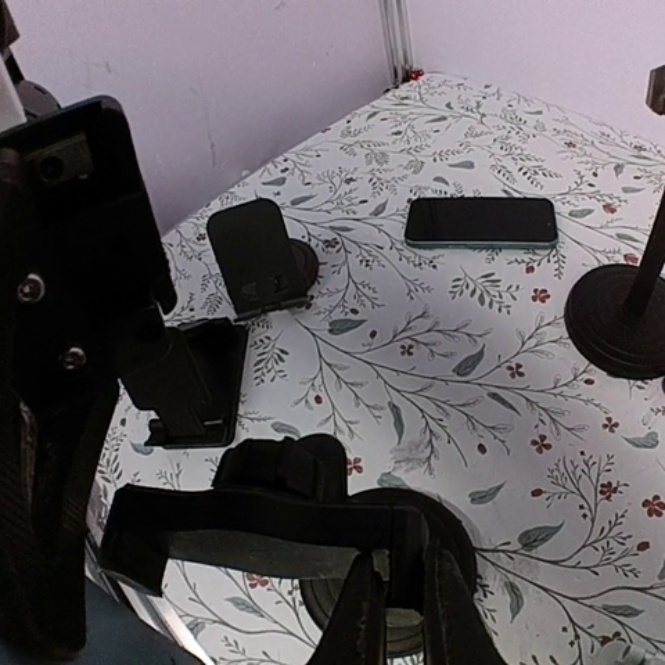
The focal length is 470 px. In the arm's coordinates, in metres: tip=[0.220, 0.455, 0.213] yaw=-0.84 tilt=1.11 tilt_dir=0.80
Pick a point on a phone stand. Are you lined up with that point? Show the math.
Phone stand: at (628, 319)
Spot straight below the gripper: (404, 570)
Gap right in the picture ≈ 0.158 m
Gap up in the picture ≈ 0.200 m
Picture right, in the arm's axes = (cos(yaw), sin(yaw)) = (cos(-0.84), sin(-0.84)) = (0.667, -0.745)
Picture up, in the arm's axes = (-sin(yaw), cos(yaw)) = (0.745, 0.667)
Move = gap right × picture right + gap up × picture up = 0.158 × (0.667, -0.745) + 0.200 × (0.745, 0.667) = (0.254, 0.016) m
Target = tip + move = (0.220, 0.455) + (0.254, 0.016) = (0.474, 0.471) m
Distance to move = √(0.254² + 0.016²) = 0.255 m
Lined up (within 0.02 m)? 0.255 ≥ 0.02, so no
